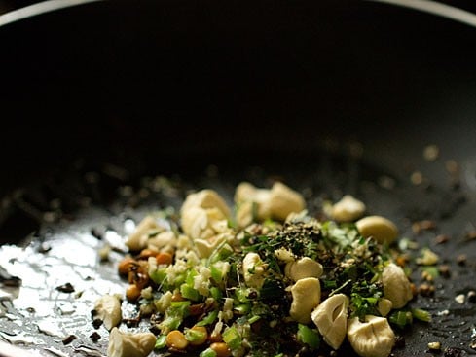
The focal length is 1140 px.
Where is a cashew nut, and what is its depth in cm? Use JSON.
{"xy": [332, 319], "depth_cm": 32.5}
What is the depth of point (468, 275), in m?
0.367
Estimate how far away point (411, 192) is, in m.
0.405
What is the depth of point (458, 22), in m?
0.410
